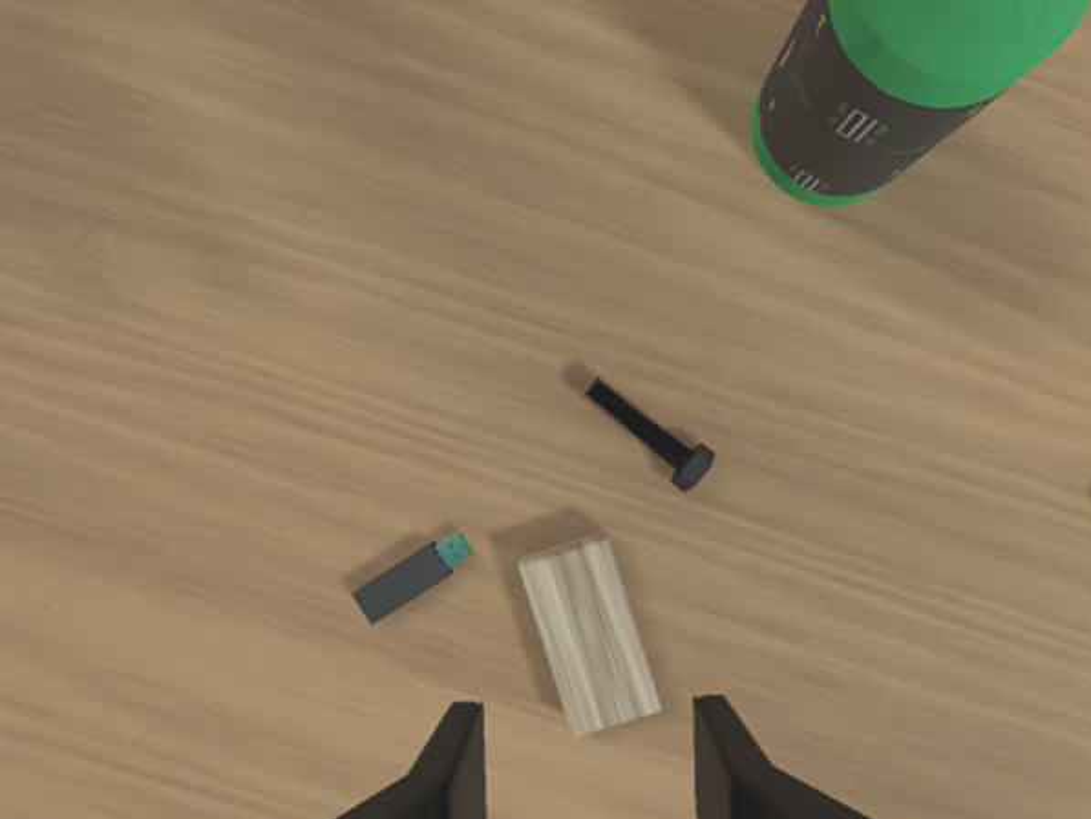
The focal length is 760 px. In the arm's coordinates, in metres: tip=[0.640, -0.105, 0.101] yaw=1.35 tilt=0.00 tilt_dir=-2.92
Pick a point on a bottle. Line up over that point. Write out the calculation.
Bottle: pixel (890, 85)
Where the gripper would land: (585, 575)
Gap right in the image ≈ 0.091 m
Gap up in the image ≈ 0.159 m
Image right, in the arm's axes = (cos(yaw), sin(yaw)) = (cos(1.35), sin(1.35)) = (0.219, 0.976)
Image up, in the arm's axes = (-sin(yaw), cos(yaw)) = (-0.976, 0.219)
Move = gap right × image right + gap up × image up = 0.091 × (0.219, 0.976) + 0.159 × (-0.976, 0.219) = (-0.135, 0.124) m
Target = tip + move = (0.640, -0.105) + (-0.135, 0.124) = (0.505, 0.019) m
Length of the move = √((-0.135)² + 0.124²) = 0.183 m
Lined up before moving (within 0.02 m)? 0.183 ≥ 0.02, so no
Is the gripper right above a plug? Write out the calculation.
Plug: pixel (412, 576)
Where the gripper would land: (585, 575)
Gap right in the image ≈ -0.074 m
Gap up in the image ≈ -0.001 m
Image right, in the arm's axes = (cos(yaw), sin(yaw)) = (cos(1.35), sin(1.35)) = (0.219, 0.976)
Image up, in the arm's axes = (-sin(yaw), cos(yaw)) = (-0.976, 0.219)
Move = gap right × image right + gap up × image up = -0.074 × (0.219, 0.976) + (-0.001) × (-0.976, 0.219) = (-0.015, -0.072) m
Target = tip + move = (0.640, -0.105) + (-0.015, -0.072) = (0.625, -0.177) m
Length of the move = √((-0.015)² + (-0.072)²) = 0.074 m
Lined up (within 0.02 m)? 0.074 ≥ 0.02, so no
